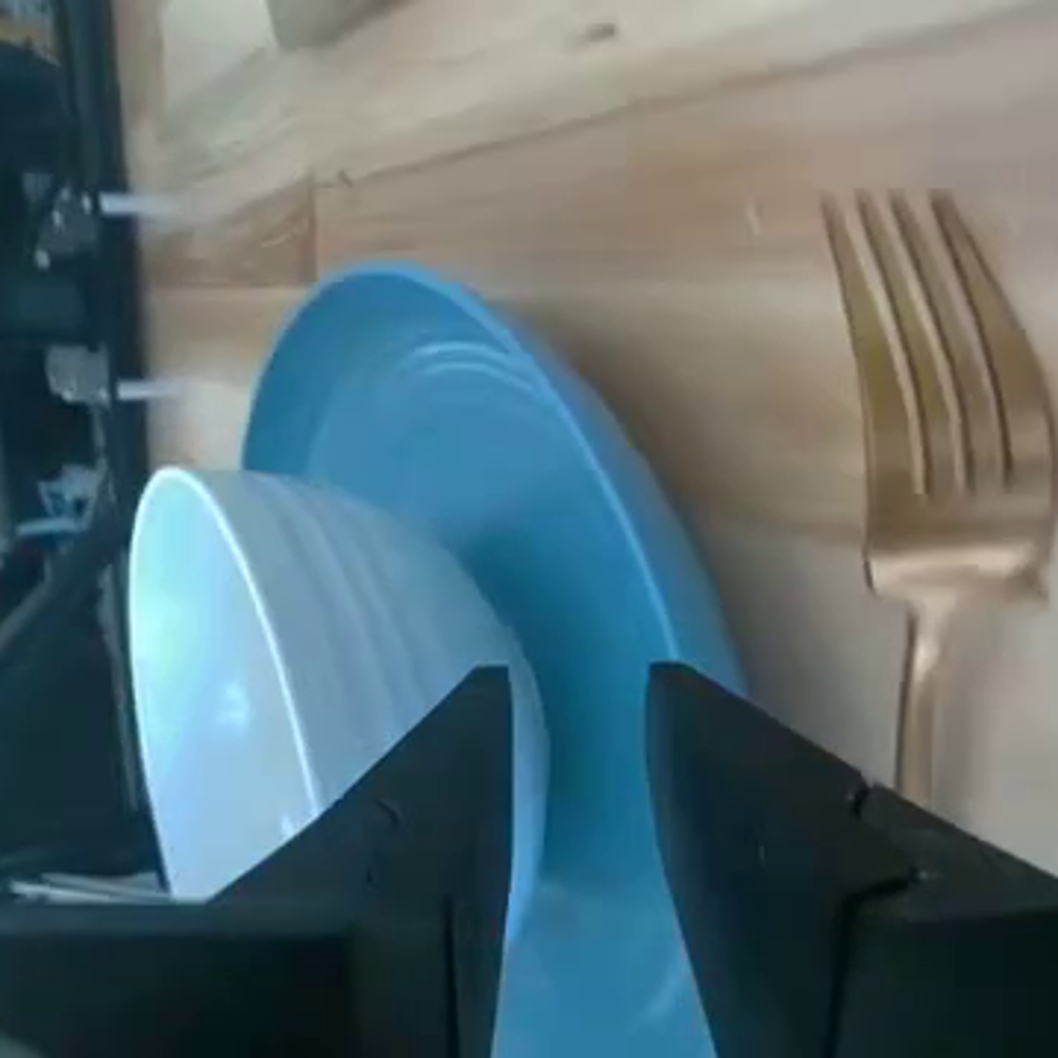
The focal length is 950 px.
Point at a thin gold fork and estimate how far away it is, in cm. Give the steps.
Location: (959, 412)
Edges: (867, 501), (1056, 478)
Size in pixels = √((1056 - 867)² + (501 - 478)²) = 190 px
Real size ≈ 3.0 cm
Distance from the camera = focal length · real size / size in pixels = 950 · 3.0 / 190 = 15.0 cm
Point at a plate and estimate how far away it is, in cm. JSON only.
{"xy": [421, 409], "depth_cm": 27.0}
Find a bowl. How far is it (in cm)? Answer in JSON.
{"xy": [312, 627], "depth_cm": 17.3}
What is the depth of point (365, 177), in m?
0.300
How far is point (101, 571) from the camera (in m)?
0.590
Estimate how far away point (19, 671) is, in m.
0.575
